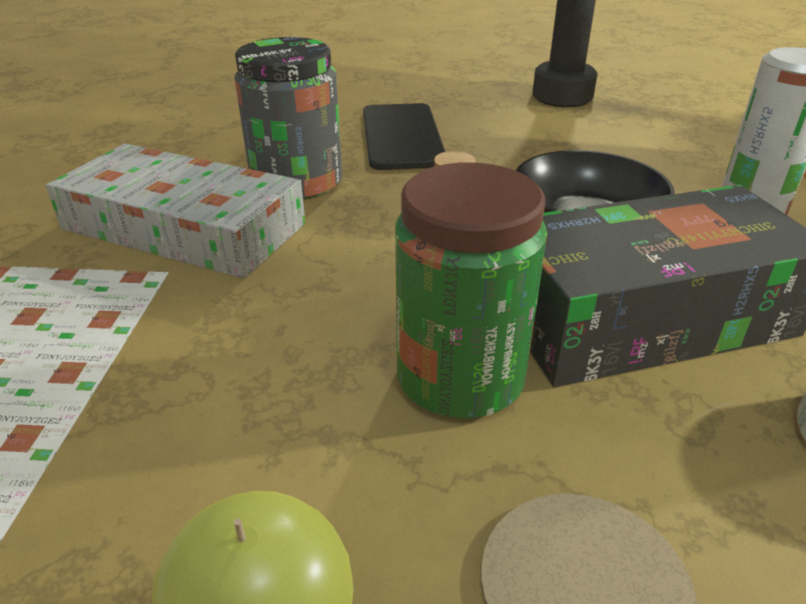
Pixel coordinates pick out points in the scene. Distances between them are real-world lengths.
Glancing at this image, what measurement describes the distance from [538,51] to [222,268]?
0.648 metres

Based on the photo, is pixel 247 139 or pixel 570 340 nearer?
pixel 570 340

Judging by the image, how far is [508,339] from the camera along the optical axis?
337 millimetres

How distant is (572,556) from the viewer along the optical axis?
0.299 metres

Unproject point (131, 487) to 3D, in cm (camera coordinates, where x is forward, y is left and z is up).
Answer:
(33.5, 13.8, -9.4)

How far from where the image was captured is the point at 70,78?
849 mm

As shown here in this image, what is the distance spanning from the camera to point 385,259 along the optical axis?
50.4 centimetres

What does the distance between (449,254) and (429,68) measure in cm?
63.7

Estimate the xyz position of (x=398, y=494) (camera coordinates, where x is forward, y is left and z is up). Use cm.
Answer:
(33.1, 0.2, -9.6)

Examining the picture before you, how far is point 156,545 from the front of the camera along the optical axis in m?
0.308

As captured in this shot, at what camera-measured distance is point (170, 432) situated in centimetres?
36.4

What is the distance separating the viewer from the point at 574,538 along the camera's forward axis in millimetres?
306

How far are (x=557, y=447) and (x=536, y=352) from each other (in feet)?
0.228

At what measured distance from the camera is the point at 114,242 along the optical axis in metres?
0.522

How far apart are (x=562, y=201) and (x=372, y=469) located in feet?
1.060

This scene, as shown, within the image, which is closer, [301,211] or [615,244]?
[615,244]

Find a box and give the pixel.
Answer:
[666,282]

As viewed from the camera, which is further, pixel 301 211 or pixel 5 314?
pixel 301 211
